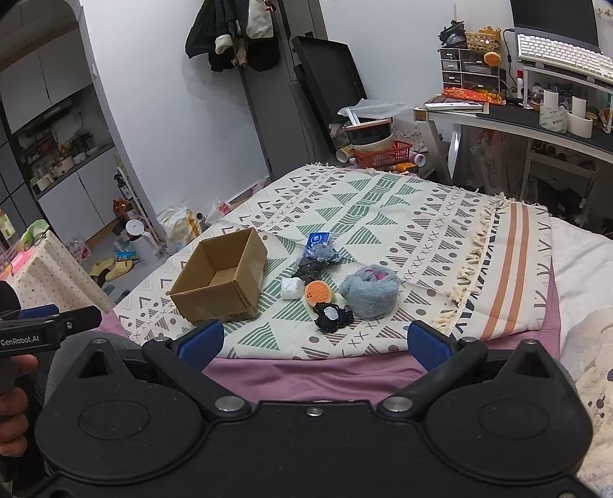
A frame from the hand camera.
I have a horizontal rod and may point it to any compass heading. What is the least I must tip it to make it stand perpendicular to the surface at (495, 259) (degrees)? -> around 90°
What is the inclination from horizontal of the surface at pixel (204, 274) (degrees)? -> around 85°
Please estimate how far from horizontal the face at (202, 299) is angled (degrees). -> around 84°
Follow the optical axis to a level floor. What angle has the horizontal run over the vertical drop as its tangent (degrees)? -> around 53°
